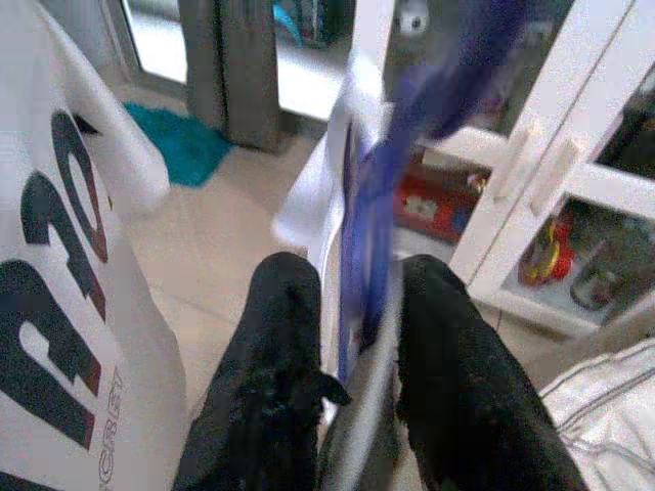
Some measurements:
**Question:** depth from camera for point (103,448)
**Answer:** 25.5 cm

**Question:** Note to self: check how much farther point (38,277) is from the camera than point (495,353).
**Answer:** 14.8 cm

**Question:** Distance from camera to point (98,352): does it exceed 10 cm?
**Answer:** yep

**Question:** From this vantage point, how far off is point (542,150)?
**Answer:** 62.1 cm

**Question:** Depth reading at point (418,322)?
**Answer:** 7.4 cm

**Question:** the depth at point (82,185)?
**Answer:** 28.1 cm

